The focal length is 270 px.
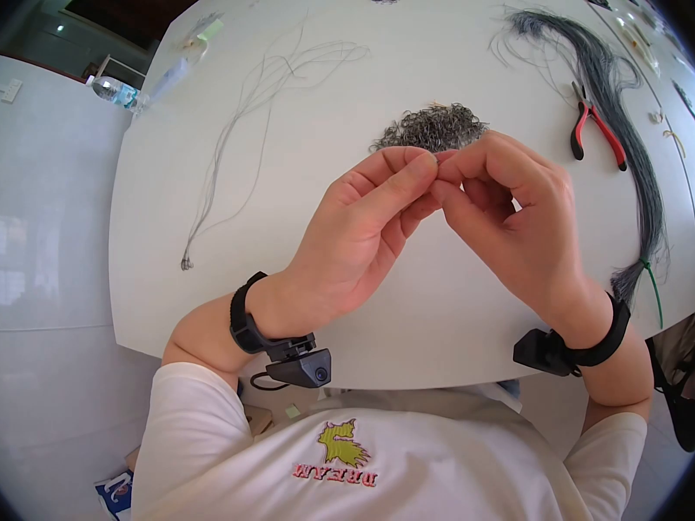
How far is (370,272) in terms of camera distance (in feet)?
0.622

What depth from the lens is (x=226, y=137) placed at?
337mm

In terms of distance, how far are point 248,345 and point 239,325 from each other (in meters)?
0.018

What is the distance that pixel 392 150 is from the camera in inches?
6.55

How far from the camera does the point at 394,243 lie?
200 millimetres

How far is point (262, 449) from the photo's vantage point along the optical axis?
16.9cm

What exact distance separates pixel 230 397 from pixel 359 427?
131 mm

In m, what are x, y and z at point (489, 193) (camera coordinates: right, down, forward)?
(0.087, -0.041, 0.143)

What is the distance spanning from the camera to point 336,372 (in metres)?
0.267

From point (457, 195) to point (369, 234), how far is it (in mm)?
56

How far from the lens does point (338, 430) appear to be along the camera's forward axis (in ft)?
0.678

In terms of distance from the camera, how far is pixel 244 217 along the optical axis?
0.321m

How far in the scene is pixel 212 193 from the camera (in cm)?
34.2

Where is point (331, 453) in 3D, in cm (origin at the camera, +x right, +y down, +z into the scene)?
(-1.1, 16.1, 18.0)

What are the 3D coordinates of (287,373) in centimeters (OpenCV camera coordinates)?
(-5.3, 10.1, 21.8)

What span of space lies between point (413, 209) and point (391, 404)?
0.242m
